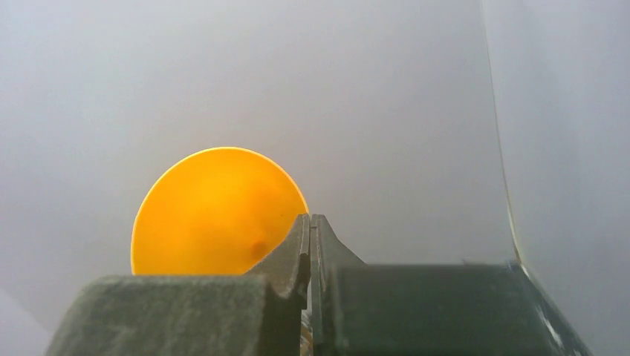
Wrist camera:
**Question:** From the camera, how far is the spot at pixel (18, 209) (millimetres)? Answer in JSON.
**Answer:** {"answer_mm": 698}

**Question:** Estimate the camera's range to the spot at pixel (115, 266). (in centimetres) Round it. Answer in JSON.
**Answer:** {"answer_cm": 76}

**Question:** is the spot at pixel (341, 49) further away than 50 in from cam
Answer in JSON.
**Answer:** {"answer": false}

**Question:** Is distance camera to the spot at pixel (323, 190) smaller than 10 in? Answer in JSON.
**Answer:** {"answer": false}

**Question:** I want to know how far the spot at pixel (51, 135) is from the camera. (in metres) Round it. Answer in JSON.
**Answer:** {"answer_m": 0.62}

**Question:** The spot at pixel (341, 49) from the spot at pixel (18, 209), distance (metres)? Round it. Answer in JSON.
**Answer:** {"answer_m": 0.77}

